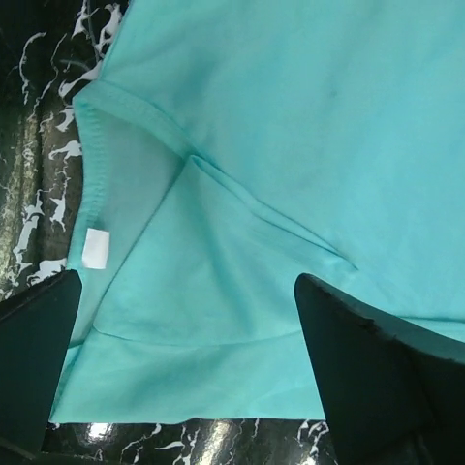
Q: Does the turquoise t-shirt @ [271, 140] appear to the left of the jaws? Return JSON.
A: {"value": false}
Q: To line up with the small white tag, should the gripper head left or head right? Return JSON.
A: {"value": "left"}
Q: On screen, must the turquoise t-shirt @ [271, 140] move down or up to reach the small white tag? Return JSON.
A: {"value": "down"}
